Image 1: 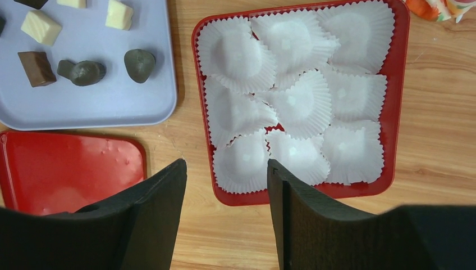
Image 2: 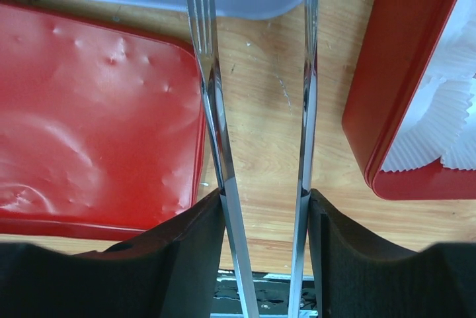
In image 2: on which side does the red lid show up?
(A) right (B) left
B

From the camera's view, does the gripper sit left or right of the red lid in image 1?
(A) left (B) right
B

